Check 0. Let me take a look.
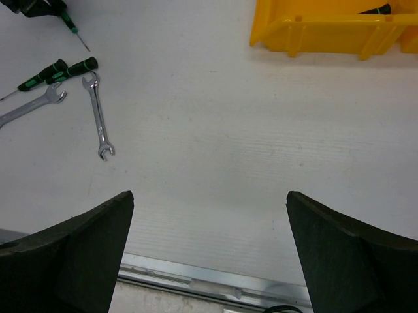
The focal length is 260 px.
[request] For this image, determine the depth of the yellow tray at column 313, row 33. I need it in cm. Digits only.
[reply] 29.3
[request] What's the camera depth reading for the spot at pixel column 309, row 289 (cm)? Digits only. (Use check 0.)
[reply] 11.7
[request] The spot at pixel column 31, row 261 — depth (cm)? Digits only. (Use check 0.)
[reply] 6.6
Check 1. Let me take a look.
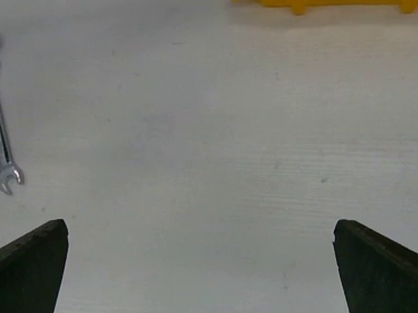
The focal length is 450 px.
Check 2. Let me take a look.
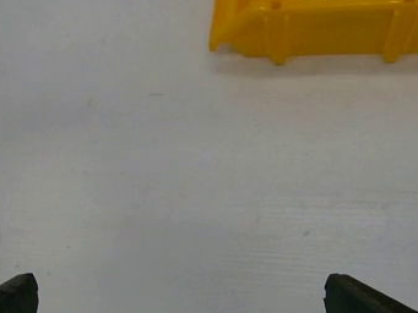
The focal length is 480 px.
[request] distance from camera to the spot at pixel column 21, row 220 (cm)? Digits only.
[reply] 41.6
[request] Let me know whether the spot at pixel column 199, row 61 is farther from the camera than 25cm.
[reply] Yep.
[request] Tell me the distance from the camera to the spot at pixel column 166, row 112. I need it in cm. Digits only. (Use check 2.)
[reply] 42.7
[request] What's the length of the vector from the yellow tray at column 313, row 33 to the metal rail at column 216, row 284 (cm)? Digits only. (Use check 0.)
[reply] 32.8
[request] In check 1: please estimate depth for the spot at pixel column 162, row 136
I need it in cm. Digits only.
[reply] 39.0
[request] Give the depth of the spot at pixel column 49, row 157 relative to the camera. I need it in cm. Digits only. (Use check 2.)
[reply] 43.2
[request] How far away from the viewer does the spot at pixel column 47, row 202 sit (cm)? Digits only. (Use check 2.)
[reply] 41.7
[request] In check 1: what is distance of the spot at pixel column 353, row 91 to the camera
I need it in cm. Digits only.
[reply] 36.4
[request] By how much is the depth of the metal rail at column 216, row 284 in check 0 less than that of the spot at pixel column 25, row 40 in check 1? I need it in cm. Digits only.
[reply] 11.6
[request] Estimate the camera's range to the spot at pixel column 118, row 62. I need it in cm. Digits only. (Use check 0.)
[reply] 40.6
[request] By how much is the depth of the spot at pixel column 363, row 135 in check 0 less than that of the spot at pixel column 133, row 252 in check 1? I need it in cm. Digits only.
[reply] 5.6
